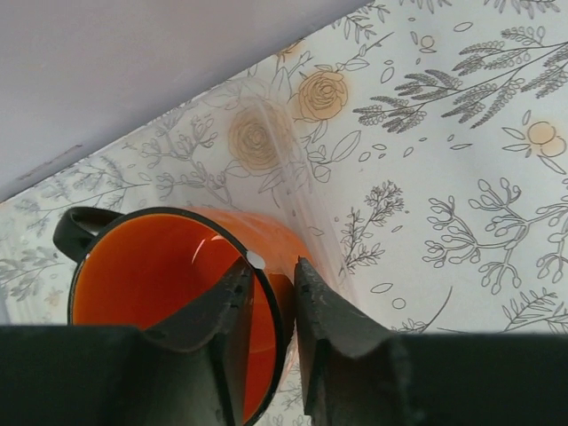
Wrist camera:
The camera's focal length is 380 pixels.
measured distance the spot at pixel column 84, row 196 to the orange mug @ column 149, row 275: 4.6 in
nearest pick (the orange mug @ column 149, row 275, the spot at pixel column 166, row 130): the orange mug @ column 149, row 275
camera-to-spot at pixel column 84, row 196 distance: 10.1 in
